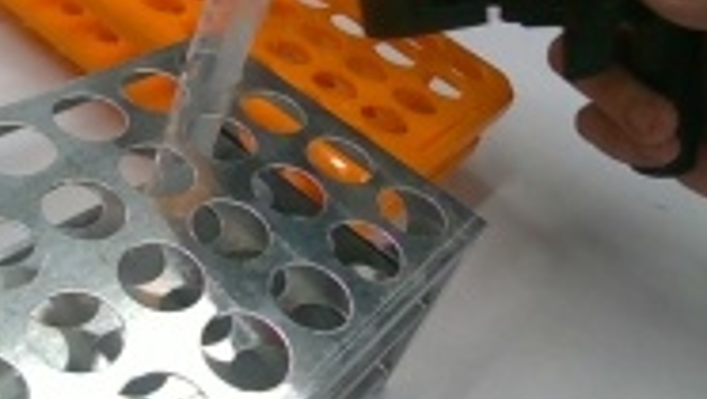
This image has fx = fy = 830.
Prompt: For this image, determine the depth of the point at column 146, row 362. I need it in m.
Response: 0.152 metres

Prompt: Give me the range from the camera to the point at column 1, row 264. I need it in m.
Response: 0.155 metres

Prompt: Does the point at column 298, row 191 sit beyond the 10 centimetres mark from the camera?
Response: Yes

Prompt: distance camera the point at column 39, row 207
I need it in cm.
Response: 17.0 centimetres

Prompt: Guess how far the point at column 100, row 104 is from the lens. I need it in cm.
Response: 21.0 centimetres

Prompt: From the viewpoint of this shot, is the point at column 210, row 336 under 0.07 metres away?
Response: No

